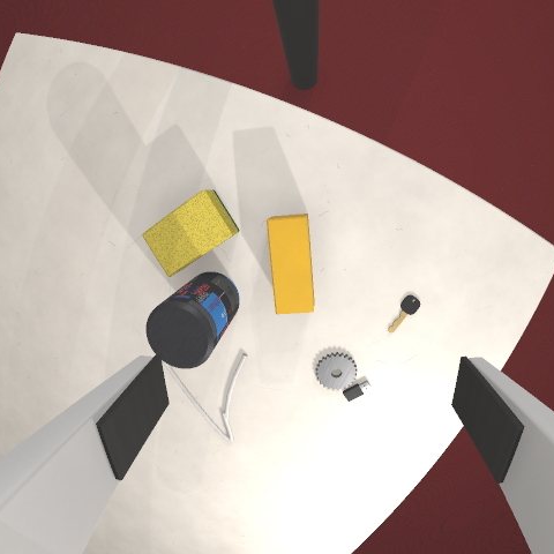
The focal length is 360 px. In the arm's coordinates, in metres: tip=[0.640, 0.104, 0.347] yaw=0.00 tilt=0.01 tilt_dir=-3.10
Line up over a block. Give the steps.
Block: pixel (291, 263)
Where the gripper would land: (314, 237)
Offset right in the picture ≈ -0.022 m
Offset up in the picture ≈ -0.019 m
Picture right, in the arm's axes = (cos(yaw), sin(yaw)) = (cos(0.00), sin(0.00)) = (1.000, 0.000)
Picture up, in the arm's axes = (-sin(yaw), cos(yaw)) = (0.000, 1.000)
Move = offset right · picture right + offset up · picture up = -0.022 · (1.000, 0.000) + (-0.019) · (0.000, 1.000) = (-0.022, -0.019) m
Target = tip + move = (0.640, 0.104) + (-0.022, -0.019) = (0.618, 0.085) m
Distance to move = √((-0.022)² + (-0.019)²) = 0.029 m
Lined up before the move (within 0.02 m)? 0.029 ≥ 0.02, so no
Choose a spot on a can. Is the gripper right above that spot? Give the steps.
Can: pixel (193, 320)
Where the gripper would land: (314, 237)
Offset right in the picture ≈ -0.102 m
Offset up in the picture ≈ -0.053 m
Picture right, in the arm's axes = (cos(yaw), sin(yaw)) = (cos(0.00), sin(0.00)) = (1.000, 0.000)
Picture up, in the arm's axes = (-sin(yaw), cos(yaw)) = (0.000, 1.000)
Move = offset right · picture right + offset up · picture up = -0.102 · (1.000, 0.000) + (-0.053) · (0.000, 1.000) = (-0.102, -0.053) m
Target = tip + move = (0.640, 0.104) + (-0.102, -0.053) = (0.538, 0.051) m
Distance to move = √((-0.102)² + (-0.053)²) = 0.115 m
Lined up (within 0.02 m)? 0.115 ≥ 0.02, so no
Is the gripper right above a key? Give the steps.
Key: pixel (406, 309)
Where the gripper would land: (314, 237)
Offset right in the picture ≈ 0.110 m
Offset up in the picture ≈ -0.083 m
Picture right, in the arm's axes = (cos(yaw), sin(yaw)) = (cos(0.00), sin(0.00)) = (1.000, 0.000)
Picture up, in the arm's axes = (-sin(yaw), cos(yaw)) = (0.000, 1.000)
Move = offset right · picture right + offset up · picture up = 0.110 · (1.000, 0.000) + (-0.083) · (0.000, 1.000) = (0.110, -0.083) m
Target = tip + move = (0.640, 0.104) + (0.110, -0.083) = (0.750, 0.021) m
Distance to move = √(0.110² + (-0.083)²) = 0.138 m
Lined up (within 0.02 m)? 0.138 ≥ 0.02, so no
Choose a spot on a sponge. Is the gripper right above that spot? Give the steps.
Sponge: pixel (191, 231)
Where the gripper would land: (314, 237)
Offset right in the picture ≈ -0.127 m
Offset up in the picture ≈ 0.014 m
Picture right, in the arm's axes = (cos(yaw), sin(yaw)) = (cos(0.00), sin(0.00)) = (1.000, 0.000)
Picture up, in the arm's axes = (-sin(yaw), cos(yaw)) = (0.000, 1.000)
Move = offset right · picture right + offset up · picture up = -0.127 · (1.000, 0.000) + 0.014 · (0.000, 1.000) = (-0.127, 0.014) m
Target = tip + move = (0.640, 0.104) + (-0.127, 0.014) = (0.513, 0.118) m
Distance to move = √((-0.127)² + 0.014²) = 0.128 m
Lined up (within 0.02 m)? 0.128 ≥ 0.02, so no
